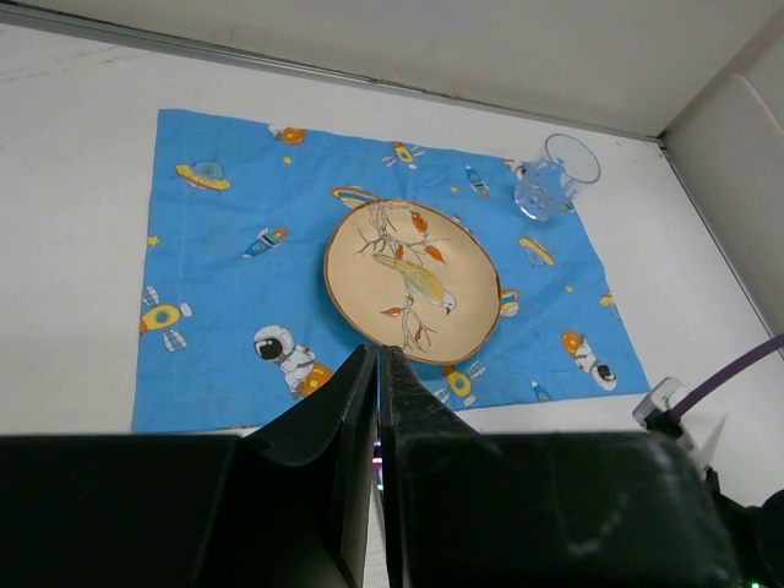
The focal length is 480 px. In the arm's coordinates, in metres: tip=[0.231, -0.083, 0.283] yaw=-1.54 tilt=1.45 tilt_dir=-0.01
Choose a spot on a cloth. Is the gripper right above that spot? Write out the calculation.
Cloth: pixel (243, 331)
Spot straight below the gripper: (269, 499)
Error right in the image ≈ -0.041 m
Error up in the image ≈ 0.140 m
Image right, in the arm's axes = (cos(yaw), sin(yaw)) = (cos(-1.54), sin(-1.54)) = (0.031, -1.000)
Image up, in the arm's axes = (-sin(yaw), cos(yaw)) = (1.000, 0.031)
Move = error right × image right + error up × image up = -0.041 × (0.031, -1.000) + 0.140 × (1.000, 0.031) = (0.139, 0.045) m
New position = tip + move = (0.231, -0.083) + (0.139, 0.045) = (0.370, -0.038) m
Distance to move = √(0.139² + 0.045²) = 0.146 m
Lined up (within 0.02 m)? 0.146 ≥ 0.02, so no
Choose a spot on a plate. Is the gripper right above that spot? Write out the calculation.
Plate: pixel (409, 276)
Spot straight below the gripper: (269, 499)
Error right in the image ≈ 0.119 m
Error up in the image ≈ 0.231 m
Image right, in the arm's axes = (cos(yaw), sin(yaw)) = (cos(-1.54), sin(-1.54)) = (0.031, -1.000)
Image up, in the arm's axes = (-sin(yaw), cos(yaw)) = (1.000, 0.031)
Move = error right × image right + error up × image up = 0.119 × (0.031, -1.000) + 0.231 × (1.000, 0.031) = (0.235, -0.112) m
New position = tip + move = (0.231, -0.083) + (0.235, -0.112) = (0.466, -0.195) m
Distance to move = √(0.235² + (-0.112)²) = 0.260 m
Lined up (within 0.02 m)? 0.260 ≥ 0.02, so no
